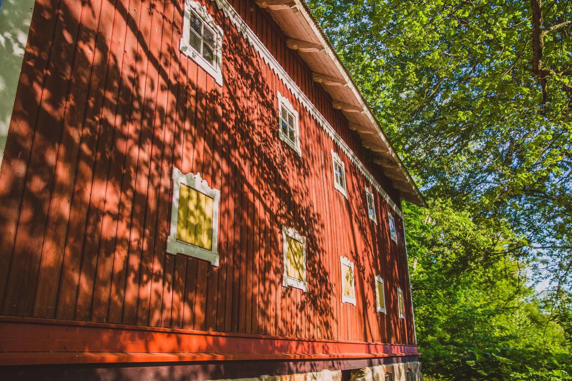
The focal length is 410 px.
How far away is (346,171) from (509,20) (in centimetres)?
746

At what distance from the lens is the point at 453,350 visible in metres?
20.2

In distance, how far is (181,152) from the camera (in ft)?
18.7

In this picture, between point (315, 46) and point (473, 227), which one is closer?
point (315, 46)

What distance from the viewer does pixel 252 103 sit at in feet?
26.2

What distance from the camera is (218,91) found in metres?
6.96

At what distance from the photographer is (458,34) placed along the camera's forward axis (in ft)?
39.4

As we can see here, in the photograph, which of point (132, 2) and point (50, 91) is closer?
point (50, 91)

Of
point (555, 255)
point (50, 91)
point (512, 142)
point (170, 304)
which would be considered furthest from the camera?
point (555, 255)

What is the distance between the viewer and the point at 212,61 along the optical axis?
7.06 metres

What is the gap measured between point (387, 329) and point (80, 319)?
11.6 m

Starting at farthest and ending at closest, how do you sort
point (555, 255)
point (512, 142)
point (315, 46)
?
point (555, 255)
point (512, 142)
point (315, 46)

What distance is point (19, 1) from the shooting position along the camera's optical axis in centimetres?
399

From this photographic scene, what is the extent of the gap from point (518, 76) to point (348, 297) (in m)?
6.83

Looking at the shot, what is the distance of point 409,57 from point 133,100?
16.5 meters

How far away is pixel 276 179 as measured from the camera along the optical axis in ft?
27.2

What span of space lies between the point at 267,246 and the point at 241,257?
882 mm

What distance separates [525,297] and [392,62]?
1656 centimetres

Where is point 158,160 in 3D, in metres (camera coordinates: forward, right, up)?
(5.27, -1.63, 0.39)

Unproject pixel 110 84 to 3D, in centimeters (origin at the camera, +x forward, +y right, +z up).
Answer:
(480, -205, 124)

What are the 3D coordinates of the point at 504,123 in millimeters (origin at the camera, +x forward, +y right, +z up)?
(12273, 6520, 2004)

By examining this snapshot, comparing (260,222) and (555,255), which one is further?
(555,255)

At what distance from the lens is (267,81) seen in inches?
348
